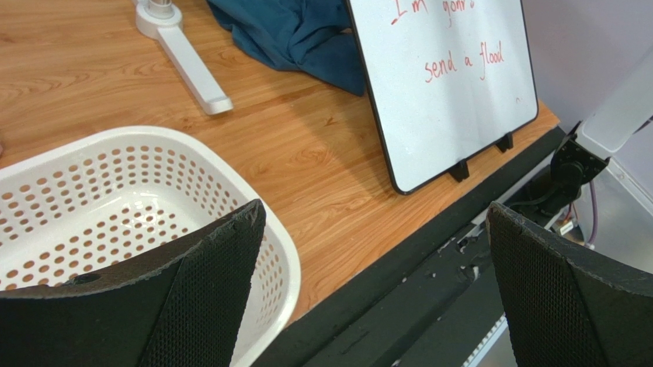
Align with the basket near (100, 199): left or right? left
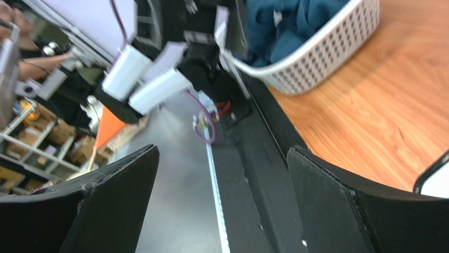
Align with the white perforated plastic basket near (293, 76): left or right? right
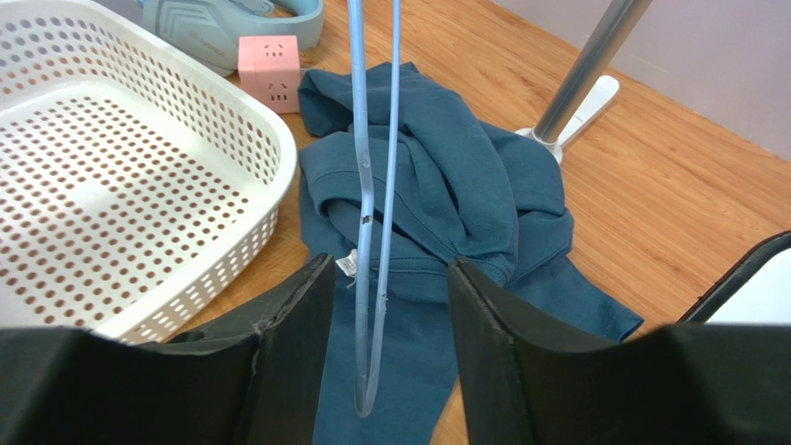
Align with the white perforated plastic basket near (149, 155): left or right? left
